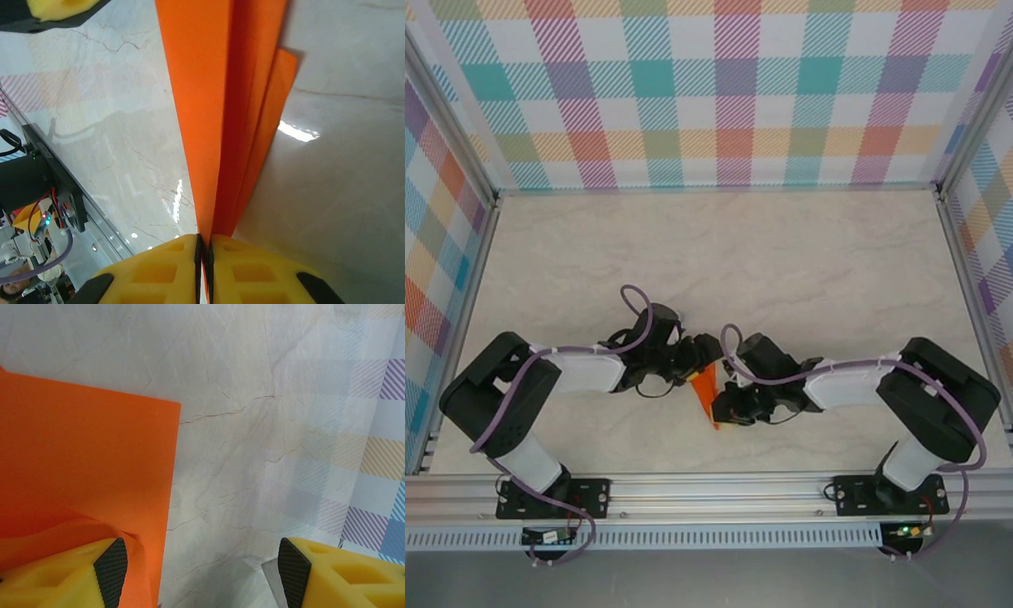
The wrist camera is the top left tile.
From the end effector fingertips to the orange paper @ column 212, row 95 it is 6 centimeters.
